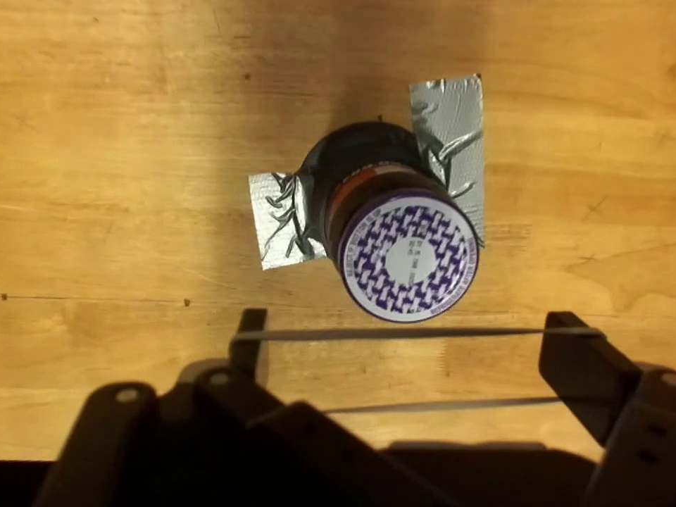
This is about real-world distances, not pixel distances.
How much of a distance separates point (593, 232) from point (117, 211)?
34.6cm

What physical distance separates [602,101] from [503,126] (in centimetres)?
6.7

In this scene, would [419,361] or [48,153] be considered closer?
[48,153]

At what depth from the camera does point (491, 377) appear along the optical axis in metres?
0.43

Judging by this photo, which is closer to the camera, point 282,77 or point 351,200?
point 351,200

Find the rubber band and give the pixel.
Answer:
(382, 334)

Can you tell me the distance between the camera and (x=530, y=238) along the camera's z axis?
1.278ft

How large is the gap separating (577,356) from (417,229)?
99mm

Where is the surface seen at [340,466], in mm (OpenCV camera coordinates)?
(0, 34, 82)

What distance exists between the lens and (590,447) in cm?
46.2

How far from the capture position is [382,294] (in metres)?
0.24

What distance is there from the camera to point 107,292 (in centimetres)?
37.7

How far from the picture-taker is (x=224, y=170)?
35.4cm

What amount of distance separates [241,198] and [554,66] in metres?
0.23

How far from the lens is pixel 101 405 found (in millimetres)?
101

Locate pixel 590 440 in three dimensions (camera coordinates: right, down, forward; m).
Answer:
(0.217, 0.162, 0.459)

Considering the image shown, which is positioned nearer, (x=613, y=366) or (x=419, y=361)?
(x=613, y=366)

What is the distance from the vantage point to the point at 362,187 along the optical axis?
0.823ft
